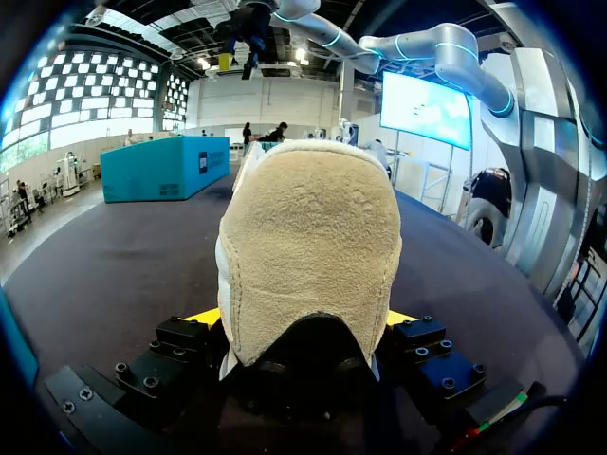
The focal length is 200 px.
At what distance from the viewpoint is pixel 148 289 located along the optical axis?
0.457ft

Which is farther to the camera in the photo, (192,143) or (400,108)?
(400,108)

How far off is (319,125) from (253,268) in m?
6.824

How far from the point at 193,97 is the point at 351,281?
25.774 feet

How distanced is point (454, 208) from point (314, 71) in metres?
5.958

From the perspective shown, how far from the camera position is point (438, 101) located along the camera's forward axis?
1.333 m

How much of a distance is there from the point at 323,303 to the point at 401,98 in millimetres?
2197

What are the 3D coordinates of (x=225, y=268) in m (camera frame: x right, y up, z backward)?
(-0.026, -0.012, -0.063)

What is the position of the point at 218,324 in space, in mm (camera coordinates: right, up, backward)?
(-39, -43, -80)

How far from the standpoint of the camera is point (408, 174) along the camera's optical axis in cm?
361.0

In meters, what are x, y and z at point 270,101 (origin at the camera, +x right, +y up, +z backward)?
(-1.033, 4.314, -5.583)

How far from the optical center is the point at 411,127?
1.568 m

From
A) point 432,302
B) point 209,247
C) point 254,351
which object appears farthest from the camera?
point 209,247

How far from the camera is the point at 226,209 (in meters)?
0.345

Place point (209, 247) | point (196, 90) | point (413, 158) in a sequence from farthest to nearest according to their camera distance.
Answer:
point (196, 90)
point (413, 158)
point (209, 247)

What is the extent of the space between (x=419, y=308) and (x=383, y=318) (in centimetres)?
12.0

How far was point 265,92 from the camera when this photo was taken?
542.9cm

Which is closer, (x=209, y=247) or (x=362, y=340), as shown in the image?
(x=362, y=340)

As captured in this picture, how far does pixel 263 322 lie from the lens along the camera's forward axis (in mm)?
60

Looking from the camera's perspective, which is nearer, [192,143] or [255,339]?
[255,339]

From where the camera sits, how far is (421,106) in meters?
1.436

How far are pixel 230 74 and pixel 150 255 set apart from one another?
7584 mm

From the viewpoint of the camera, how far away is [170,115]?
476.6 cm
